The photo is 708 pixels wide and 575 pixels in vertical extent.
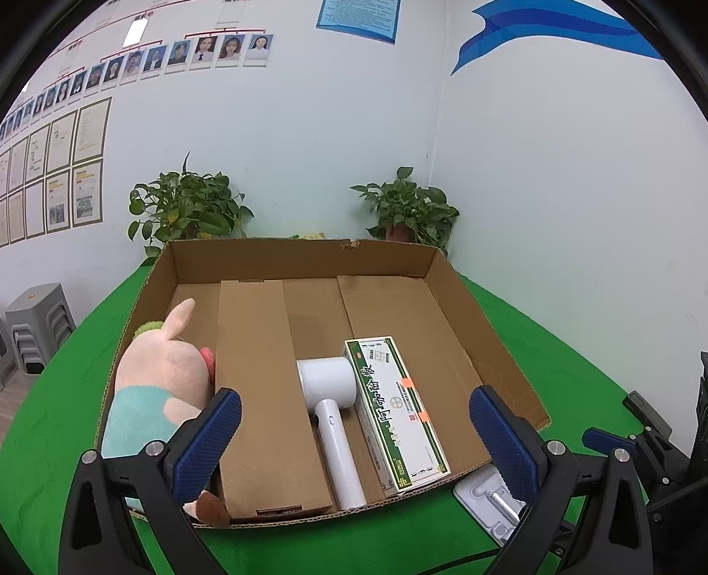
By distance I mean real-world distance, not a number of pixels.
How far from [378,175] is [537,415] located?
1308 millimetres

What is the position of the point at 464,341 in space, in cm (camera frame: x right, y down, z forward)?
(19.6, 9.3, 45.5)

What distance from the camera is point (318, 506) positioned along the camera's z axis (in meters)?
0.166

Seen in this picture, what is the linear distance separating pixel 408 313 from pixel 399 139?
3.764 feet

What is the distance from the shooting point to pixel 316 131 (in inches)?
46.05

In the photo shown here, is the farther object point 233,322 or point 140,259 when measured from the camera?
point 140,259

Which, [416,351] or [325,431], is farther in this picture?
[416,351]

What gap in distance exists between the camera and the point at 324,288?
49.4 cm

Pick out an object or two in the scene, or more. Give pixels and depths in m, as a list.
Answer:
- cardboard tray (484, 329): 0.412 m
- hairdryer (331, 414): 0.283 m

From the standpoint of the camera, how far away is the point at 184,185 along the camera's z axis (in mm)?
1030

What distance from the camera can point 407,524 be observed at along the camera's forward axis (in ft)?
0.679

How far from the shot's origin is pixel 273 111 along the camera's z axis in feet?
3.469

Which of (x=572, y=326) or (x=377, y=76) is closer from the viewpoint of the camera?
(x=572, y=326)

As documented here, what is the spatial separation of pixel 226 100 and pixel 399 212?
3.191 feet

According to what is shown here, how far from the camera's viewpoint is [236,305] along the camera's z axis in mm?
326

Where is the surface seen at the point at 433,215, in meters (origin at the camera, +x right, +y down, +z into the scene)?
(0.342, -0.315, 1.138)

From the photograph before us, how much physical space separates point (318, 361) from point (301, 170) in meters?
1.151

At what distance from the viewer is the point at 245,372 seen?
25.6 cm
